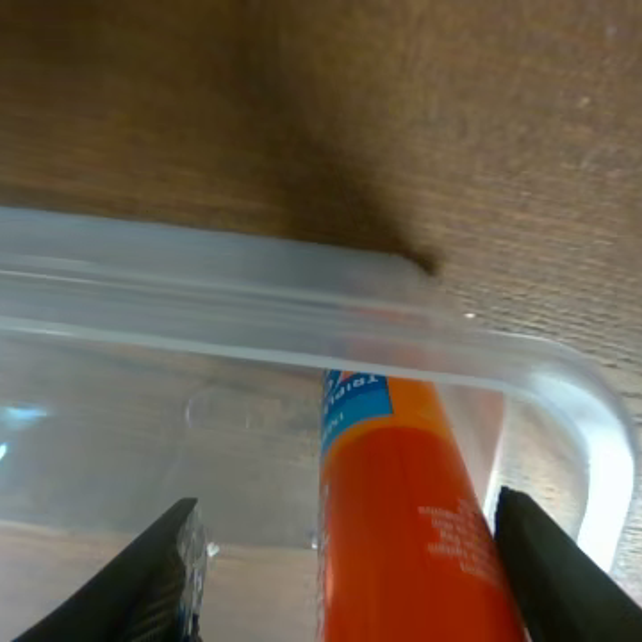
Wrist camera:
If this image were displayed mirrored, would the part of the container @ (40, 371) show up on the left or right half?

right

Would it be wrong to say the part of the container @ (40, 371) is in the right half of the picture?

yes

